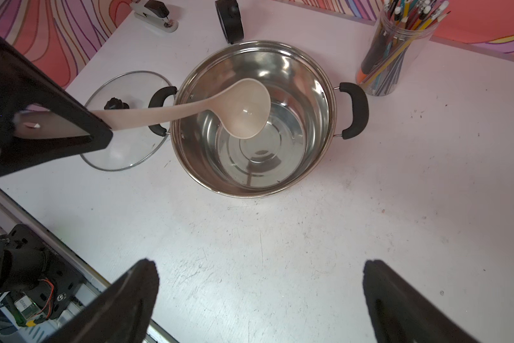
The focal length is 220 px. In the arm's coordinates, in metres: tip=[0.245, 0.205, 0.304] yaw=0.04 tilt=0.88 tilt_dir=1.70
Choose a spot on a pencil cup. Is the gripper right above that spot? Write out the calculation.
Pencil cup: pixel (393, 47)
Going straight down, the gripper lands at: (283, 256)
Offset right in the image: about 0.190 m
Offset up in the image: about 0.295 m
Image right, in the arm's axes = (cos(yaw), sin(yaw)) = (cos(0.04), sin(0.04)) = (0.999, 0.040)
Image up, in the arm's axes = (-sin(yaw), cos(yaw)) = (-0.040, 0.999)
Move = offset right * image right + offset up * image up = 0.190 * (0.999, 0.040) + 0.295 * (-0.040, 0.999) = (0.178, 0.302) m
New position = tip + move = (0.245, 0.205) + (0.178, 0.302) = (0.423, 0.507) m
Distance to move = sqrt(0.178^2 + 0.302^2) = 0.351 m
Lined up (within 0.02 m)? 0.351 >= 0.02, so no
